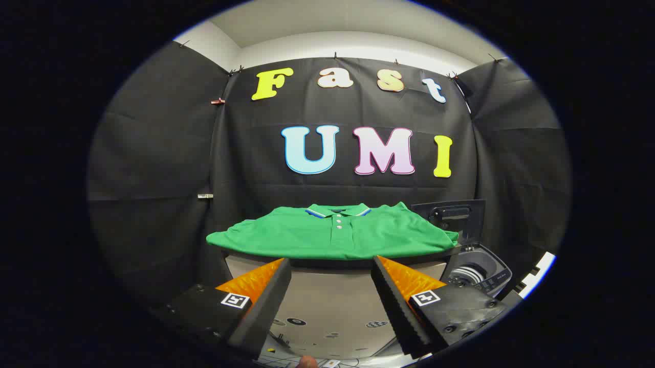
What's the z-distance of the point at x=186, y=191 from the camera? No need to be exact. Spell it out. twenty-seven inches
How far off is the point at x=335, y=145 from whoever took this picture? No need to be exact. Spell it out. thirty-six inches
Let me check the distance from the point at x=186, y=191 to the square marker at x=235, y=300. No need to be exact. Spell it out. thirty-eight inches
